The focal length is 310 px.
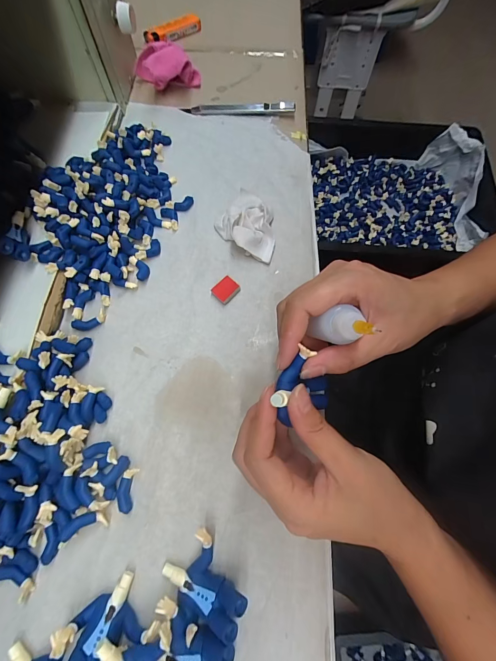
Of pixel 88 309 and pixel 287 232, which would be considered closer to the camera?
pixel 88 309

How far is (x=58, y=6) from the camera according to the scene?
0.284 metres

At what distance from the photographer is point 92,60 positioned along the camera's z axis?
0.320 metres

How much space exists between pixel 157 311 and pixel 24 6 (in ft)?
0.998

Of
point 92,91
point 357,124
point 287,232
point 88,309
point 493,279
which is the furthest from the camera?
point 357,124

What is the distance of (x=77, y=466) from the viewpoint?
222 mm

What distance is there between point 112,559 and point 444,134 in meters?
0.808

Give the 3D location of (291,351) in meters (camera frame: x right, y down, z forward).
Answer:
(0.026, 0.012, 0.187)

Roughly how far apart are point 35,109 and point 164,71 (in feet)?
0.498

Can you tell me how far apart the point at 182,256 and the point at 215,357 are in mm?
108

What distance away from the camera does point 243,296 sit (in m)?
0.287

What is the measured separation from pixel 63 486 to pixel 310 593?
180mm

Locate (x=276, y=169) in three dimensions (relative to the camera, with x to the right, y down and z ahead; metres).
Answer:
(0.031, -0.177, 0.346)

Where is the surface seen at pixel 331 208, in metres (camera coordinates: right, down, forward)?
(0.165, -0.241, 0.619)

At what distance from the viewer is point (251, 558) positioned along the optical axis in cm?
21.3

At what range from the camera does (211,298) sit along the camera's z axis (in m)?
0.286

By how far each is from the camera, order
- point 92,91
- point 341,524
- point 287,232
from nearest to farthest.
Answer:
point 341,524 < point 287,232 < point 92,91

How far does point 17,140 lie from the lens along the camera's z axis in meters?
0.310

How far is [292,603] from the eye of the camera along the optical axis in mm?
204

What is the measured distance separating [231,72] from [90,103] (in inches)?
8.76

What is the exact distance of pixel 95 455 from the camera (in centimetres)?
23.3

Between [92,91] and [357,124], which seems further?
[357,124]
